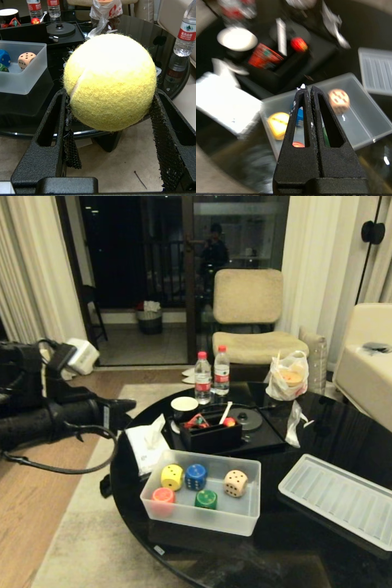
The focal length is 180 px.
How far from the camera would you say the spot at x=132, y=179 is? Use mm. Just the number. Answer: 717
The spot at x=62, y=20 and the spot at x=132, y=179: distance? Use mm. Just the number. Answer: 839
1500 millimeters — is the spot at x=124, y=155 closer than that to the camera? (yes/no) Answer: yes
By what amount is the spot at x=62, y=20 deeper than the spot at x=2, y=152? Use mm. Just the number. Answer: 131
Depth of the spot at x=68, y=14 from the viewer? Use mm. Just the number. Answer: 992
